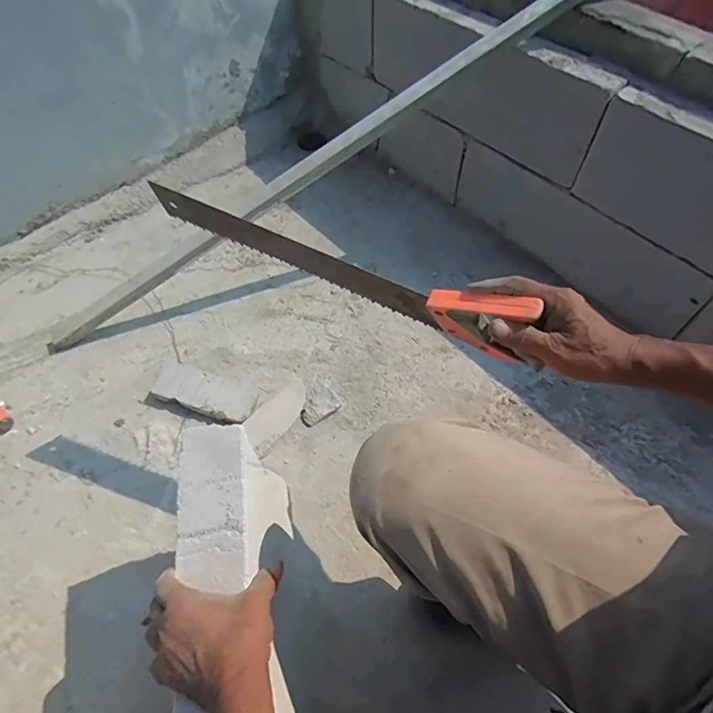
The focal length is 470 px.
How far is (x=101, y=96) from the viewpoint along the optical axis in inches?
41.71

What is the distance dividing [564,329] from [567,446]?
523mm

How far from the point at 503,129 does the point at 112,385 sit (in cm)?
95.6

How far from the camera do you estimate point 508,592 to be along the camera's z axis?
1.243 ft

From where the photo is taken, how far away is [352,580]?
0.75 m

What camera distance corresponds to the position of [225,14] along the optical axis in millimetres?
1142

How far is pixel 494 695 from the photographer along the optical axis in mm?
671

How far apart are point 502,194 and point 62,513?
42.65 inches

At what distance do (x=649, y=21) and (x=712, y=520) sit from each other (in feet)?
2.76

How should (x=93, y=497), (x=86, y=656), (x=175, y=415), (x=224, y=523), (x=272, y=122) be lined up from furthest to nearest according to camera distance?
(x=272, y=122) > (x=175, y=415) > (x=93, y=497) > (x=86, y=656) > (x=224, y=523)

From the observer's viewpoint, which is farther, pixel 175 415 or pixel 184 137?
pixel 184 137

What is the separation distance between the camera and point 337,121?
4.534 ft

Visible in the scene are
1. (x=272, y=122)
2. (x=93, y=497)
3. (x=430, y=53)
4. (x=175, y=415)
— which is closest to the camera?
(x=93, y=497)

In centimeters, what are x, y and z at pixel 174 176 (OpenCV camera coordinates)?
(-49.0, -48.3, 127.3)

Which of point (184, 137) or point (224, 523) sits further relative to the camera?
point (184, 137)

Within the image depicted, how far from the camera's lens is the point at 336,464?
0.86 meters

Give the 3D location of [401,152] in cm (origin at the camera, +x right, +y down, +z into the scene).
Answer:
(11.8, -53.4, 124.1)

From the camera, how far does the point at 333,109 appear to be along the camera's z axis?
1373mm

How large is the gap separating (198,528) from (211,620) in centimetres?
9.5

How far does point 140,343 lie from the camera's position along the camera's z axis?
1.00 metres

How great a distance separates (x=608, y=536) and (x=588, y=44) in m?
0.87

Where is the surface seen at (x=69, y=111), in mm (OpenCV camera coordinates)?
(-628, -537, 1037)

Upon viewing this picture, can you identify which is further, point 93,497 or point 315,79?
point 315,79
